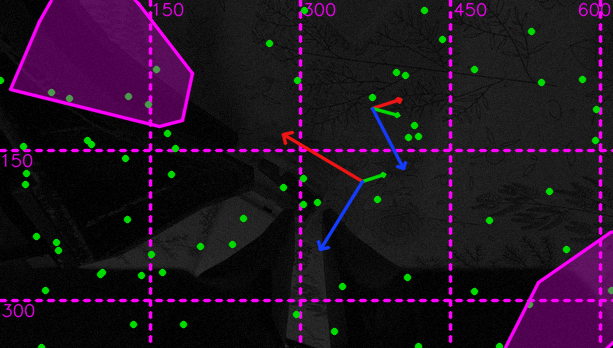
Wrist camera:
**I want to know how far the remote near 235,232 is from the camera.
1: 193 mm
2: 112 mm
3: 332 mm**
1: 193 mm

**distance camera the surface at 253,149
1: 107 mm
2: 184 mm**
2: 184 mm

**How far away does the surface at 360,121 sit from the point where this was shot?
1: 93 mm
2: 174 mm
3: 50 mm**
2: 174 mm

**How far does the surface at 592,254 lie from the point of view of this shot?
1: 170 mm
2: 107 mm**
1: 170 mm

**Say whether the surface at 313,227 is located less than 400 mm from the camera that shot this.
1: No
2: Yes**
2: Yes

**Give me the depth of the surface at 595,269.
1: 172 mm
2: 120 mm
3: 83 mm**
1: 172 mm

